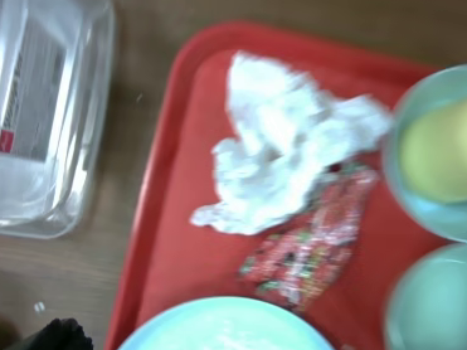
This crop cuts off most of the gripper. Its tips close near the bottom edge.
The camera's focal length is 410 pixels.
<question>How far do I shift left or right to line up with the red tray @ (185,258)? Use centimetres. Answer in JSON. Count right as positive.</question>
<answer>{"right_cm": -7.5}</answer>
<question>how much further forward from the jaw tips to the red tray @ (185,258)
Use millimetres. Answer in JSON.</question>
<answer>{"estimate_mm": 187}</answer>
